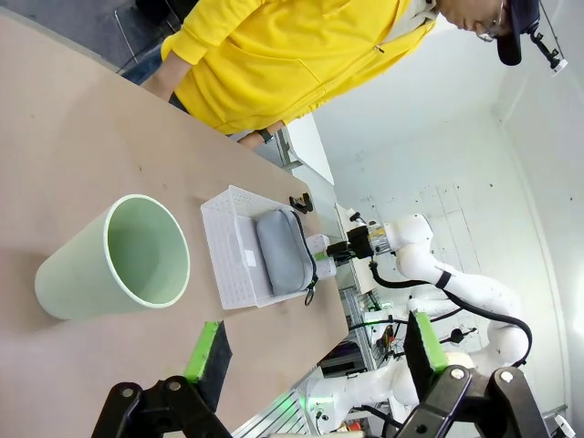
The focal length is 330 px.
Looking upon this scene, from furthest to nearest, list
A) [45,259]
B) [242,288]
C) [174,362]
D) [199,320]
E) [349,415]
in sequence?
[349,415] → [242,288] → [199,320] → [174,362] → [45,259]

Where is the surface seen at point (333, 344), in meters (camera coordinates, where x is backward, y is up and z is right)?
(-0.969, -0.371, 0.127)

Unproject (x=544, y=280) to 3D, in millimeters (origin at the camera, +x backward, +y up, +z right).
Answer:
(-2789, -608, 2711)

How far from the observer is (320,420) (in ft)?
3.100

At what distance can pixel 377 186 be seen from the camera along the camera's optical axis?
3.641 metres

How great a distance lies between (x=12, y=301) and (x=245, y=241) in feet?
1.610

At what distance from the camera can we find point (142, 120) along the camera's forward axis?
495mm

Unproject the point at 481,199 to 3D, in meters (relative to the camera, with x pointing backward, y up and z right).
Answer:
(-3.193, 0.269, 2.059)

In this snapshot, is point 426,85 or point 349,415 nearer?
point 349,415

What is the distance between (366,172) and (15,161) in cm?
366.2

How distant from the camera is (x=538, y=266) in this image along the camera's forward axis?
283.7cm

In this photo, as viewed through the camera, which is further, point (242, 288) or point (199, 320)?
point (242, 288)

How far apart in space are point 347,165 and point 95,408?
3746 mm

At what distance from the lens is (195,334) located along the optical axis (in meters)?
0.464

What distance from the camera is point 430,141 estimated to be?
11.361 feet

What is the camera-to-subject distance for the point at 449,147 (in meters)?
3.375

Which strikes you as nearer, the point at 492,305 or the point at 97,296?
the point at 97,296

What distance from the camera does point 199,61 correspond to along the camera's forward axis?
65.0 cm

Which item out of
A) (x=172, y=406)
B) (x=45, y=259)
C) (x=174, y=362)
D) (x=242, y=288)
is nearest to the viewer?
(x=172, y=406)

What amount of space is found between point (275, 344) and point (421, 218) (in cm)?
54.7

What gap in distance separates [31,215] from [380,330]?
2.163 meters

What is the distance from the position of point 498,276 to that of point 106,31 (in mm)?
4032

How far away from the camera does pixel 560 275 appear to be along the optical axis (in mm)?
2611
